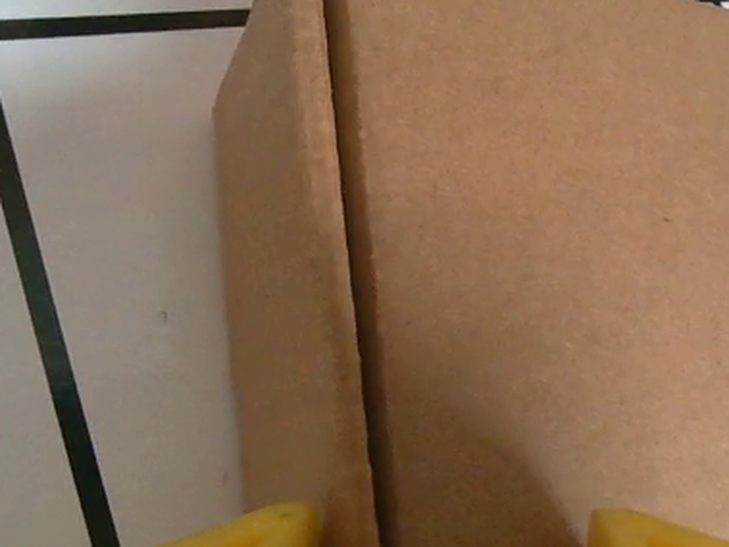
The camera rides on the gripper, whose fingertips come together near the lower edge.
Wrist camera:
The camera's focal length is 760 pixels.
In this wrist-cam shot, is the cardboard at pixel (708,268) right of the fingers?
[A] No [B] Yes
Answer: [B] Yes
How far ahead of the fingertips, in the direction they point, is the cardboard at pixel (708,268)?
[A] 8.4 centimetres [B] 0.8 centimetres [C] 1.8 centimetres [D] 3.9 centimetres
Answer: [D] 3.9 centimetres
